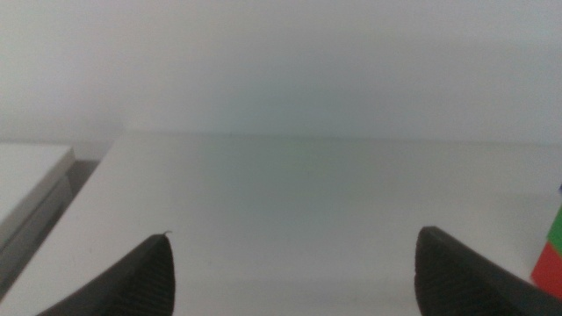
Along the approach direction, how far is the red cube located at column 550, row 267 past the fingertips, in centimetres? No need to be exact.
21 centimetres
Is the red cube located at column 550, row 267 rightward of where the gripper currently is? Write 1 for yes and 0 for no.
1
